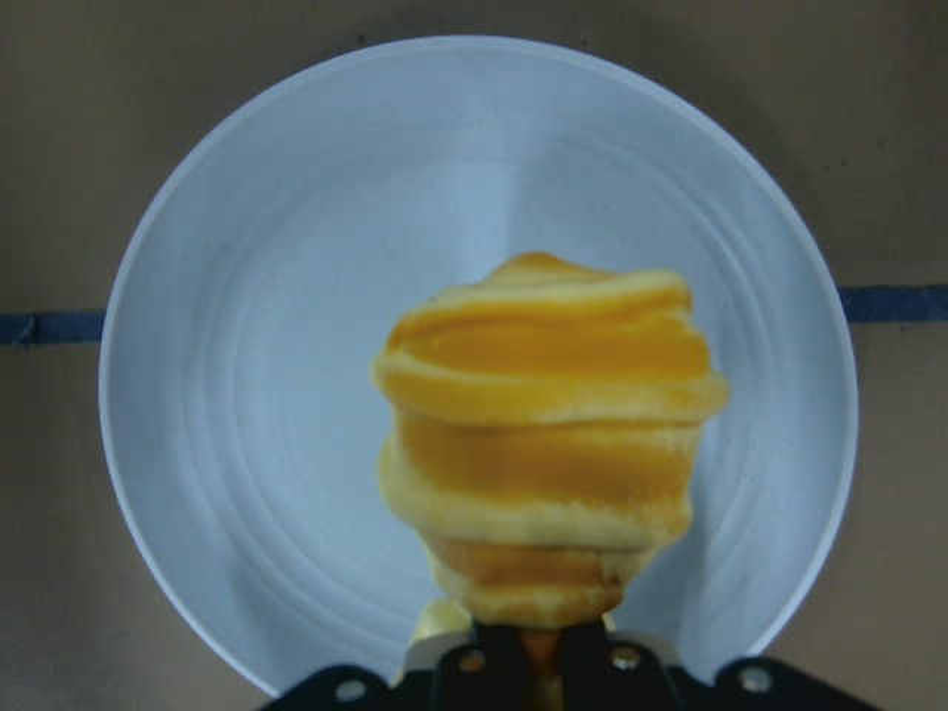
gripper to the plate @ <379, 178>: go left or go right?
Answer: Left
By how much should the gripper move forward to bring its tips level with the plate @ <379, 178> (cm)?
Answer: Around 3.8 cm
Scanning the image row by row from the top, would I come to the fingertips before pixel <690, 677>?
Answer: Yes
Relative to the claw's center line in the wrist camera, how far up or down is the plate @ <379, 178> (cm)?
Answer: Up by 10.2 cm
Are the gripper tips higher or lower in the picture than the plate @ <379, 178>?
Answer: Lower
